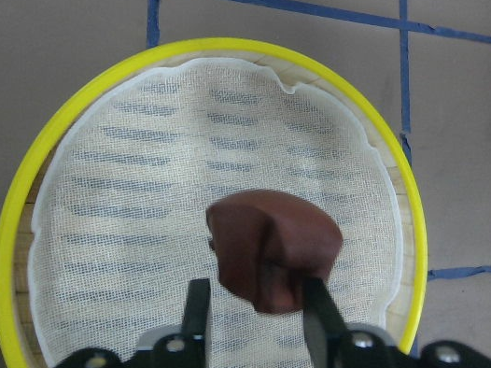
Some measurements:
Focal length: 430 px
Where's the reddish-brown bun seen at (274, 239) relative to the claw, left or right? right
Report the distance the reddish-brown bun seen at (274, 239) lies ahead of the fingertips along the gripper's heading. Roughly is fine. ~4 cm
